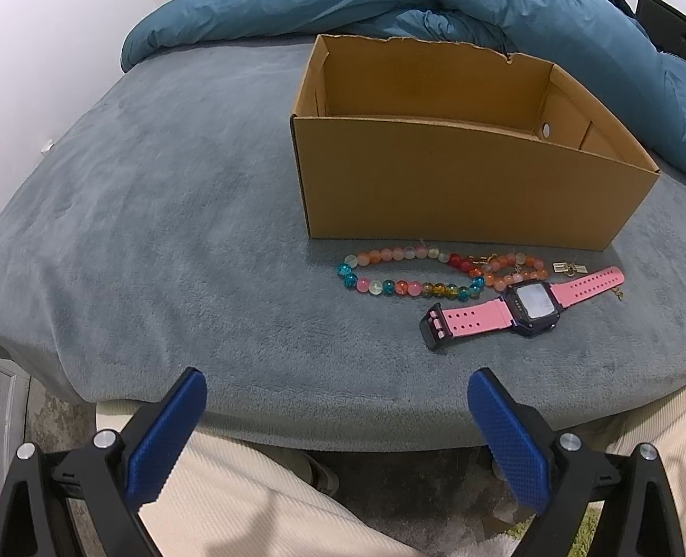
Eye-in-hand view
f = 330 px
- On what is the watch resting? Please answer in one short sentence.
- The watch is resting on a grey, soft-looking fabric surface.
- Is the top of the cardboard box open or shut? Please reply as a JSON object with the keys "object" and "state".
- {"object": "cardboard box", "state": "open"}
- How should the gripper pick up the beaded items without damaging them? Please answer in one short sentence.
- The gripper should close gently on a few beads and lift slowly, so that the strand is neither strained nor snagged.
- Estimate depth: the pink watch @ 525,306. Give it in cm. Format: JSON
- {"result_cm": 21.6}
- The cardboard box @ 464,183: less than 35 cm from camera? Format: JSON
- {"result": true}
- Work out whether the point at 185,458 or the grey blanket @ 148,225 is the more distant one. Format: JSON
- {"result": "grey blanket @ 148,225"}
